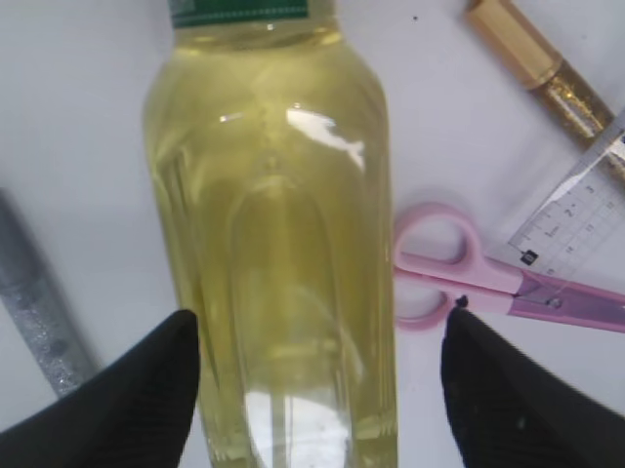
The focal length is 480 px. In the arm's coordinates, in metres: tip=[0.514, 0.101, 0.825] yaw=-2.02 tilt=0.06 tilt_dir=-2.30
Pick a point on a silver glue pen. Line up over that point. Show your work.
Silver glue pen: pixel (31, 297)
Spot straight below the gripper: (312, 255)
Gap right in the image ≈ -0.095 m
Gap up in the image ≈ -0.008 m
Image right, in the arm's axes = (cos(yaw), sin(yaw)) = (cos(-2.02), sin(-2.02)) = (-0.434, -0.901)
Image up, in the arm's axes = (-sin(yaw), cos(yaw)) = (0.901, -0.434)
Move = gap right × image right + gap up × image up = -0.095 × (-0.434, -0.901) + (-0.008) × (0.901, -0.434) = (0.034, 0.089) m
New position = tip + move = (0.514, 0.101) + (0.034, 0.089) = (0.548, 0.190) m
Distance to move = √(0.034² + 0.089²) = 0.095 m
Lined up before the move (within 0.02 m)? 0.095 ≥ 0.02, so no
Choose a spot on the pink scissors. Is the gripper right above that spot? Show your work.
Pink scissors: pixel (498, 288)
Spot straight below the gripper: (312, 255)
Gap right in the image ≈ 0.068 m
Gap up in the image ≈ -0.013 m
Image right, in the arm's axes = (cos(yaw), sin(yaw)) = (cos(-2.02), sin(-2.02)) = (-0.434, -0.901)
Image up, in the arm's axes = (-sin(yaw), cos(yaw)) = (0.901, -0.434)
Move = gap right × image right + gap up × image up = 0.068 × (-0.434, -0.901) + (-0.013) × (0.901, -0.434) = (-0.041, -0.056) m
New position = tip + move = (0.514, 0.101) + (-0.041, -0.056) = (0.473, 0.045) m
Distance to move = √((-0.041)² + (-0.056)²) = 0.069 m
Lined up (within 0.02 m)? 0.069 ≥ 0.02, so no
